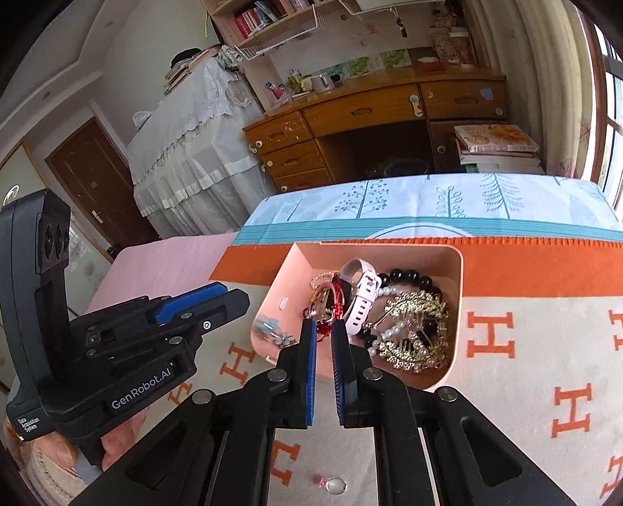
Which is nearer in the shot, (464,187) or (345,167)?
(464,187)

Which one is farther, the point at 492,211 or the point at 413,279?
the point at 492,211

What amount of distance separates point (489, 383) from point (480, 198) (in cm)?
23.7

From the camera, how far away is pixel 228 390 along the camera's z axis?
0.23 meters

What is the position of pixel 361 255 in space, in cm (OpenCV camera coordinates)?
(5.0, 0.3, 24.4)

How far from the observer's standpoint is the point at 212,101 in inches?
41.26

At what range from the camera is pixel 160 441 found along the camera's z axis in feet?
0.13

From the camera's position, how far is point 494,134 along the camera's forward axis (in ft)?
1.68

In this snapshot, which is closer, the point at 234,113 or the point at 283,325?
the point at 283,325

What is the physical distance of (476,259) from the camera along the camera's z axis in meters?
0.21

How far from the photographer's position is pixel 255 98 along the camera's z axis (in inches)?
46.99

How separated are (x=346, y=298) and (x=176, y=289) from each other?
65.0 centimetres

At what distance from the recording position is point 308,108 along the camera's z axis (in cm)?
90.0

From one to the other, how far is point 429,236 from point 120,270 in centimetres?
164.2

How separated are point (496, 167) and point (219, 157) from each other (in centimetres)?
121.7

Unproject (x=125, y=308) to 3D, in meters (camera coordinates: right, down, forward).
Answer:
(-0.133, 0.036, 0.132)

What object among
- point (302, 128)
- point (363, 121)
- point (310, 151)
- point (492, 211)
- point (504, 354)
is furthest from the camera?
point (310, 151)

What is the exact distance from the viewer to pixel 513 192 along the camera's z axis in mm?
243

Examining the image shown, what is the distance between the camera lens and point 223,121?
3.620ft

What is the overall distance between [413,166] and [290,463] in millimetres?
1273

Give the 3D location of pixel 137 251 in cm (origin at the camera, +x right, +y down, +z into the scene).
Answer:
(-106.2, -2.6, 120.3)

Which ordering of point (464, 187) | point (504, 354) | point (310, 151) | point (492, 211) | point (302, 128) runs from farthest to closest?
point (310, 151) > point (302, 128) > point (464, 187) > point (492, 211) > point (504, 354)

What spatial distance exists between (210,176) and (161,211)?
2.836ft
